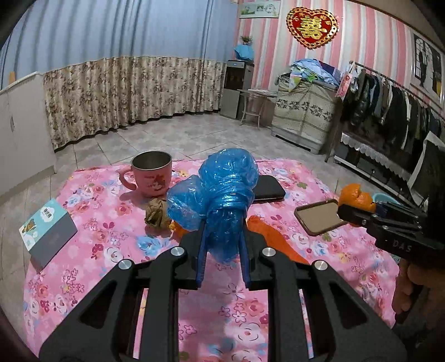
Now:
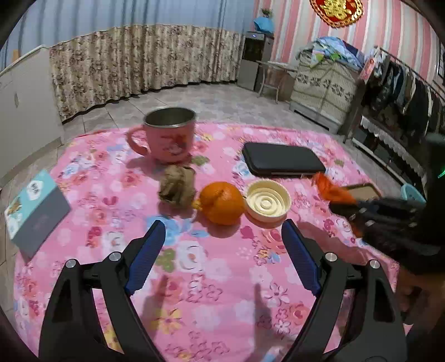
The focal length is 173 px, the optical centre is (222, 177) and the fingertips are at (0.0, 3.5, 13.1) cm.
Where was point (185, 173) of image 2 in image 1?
[163, 204]
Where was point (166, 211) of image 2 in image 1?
[151, 232]
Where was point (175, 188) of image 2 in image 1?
[156, 215]
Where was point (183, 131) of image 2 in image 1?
[162, 172]
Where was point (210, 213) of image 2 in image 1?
[181, 232]
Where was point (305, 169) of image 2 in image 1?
[265, 195]
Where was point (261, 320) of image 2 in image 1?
[221, 310]
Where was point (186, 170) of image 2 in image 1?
[163, 202]
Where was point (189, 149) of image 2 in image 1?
[168, 184]
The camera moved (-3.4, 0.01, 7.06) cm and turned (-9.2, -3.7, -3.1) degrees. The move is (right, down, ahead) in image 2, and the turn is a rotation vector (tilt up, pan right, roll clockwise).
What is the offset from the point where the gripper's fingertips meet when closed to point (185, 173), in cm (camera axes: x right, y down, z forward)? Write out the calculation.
Same point in image 1: (163, 204)
Lens distortion: too large to triangulate
Depth by eye ≈ 19.2 cm
Right of the camera = (x − centre x) × depth / focal length = (185 − 222) × 19.2 / 173 = -4.1 cm
Down from the camera = (y − centre y) × depth / focal length = (173 − 177) × 19.2 / 173 = -0.4 cm
From the fingertips = (right, down, depth) − fingertips = (-4.1, -0.4, 19.2) − (0.0, 3.5, 13.1) = (-4.1, -3.9, 6.1) cm
Is that point where the fingertips would close? no
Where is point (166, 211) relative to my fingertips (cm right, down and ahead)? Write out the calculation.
Same point in image 1: (151, 232)
Lens distortion: too large to triangulate
Depth by eye ≈ 19.7 cm
Right of the camera ≈ -6.8 cm
Down from the camera ≈ 4.1 cm
From the fingertips = (right, down, depth) − fingertips = (-6.8, 4.1, 19.7) − (0.0, 3.5, 13.1) = (-6.8, 0.6, 6.6) cm
Is that point where the fingertips would close? no
